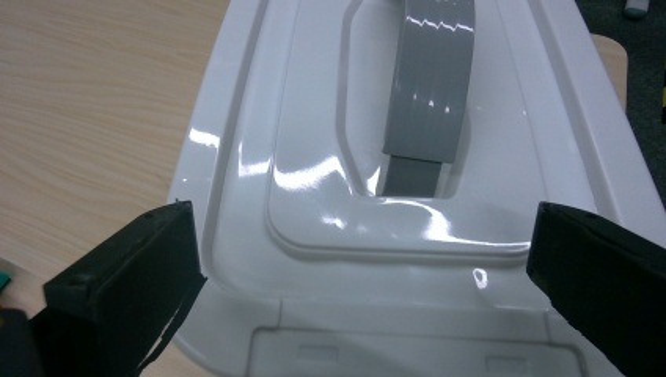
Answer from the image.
The z-distance from the camera to pixel (60, 124) is 12.5 inches.
Measured from the camera, pixel (173, 24) is 15.0 inches away.
Between pixel (175, 96) and pixel (110, 217), the greater distance from the camera belongs to pixel (175, 96).
distance from pixel (110, 217) to pixel (173, 24) is roughly 9.3 inches
Pixel (96, 121) lies at roughly 12.5 inches from the camera.
The estimated depth of pixel (22, 215) from the camera is 10.8 inches.
The estimated depth of pixel (143, 181) from the camera is 11.1 inches.
The direct distance between pixel (175, 96) and pixel (60, 124) works out to 4.3 inches.
